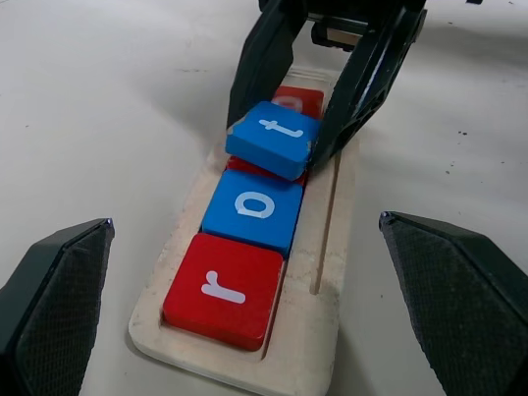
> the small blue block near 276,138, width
about 1.2 in
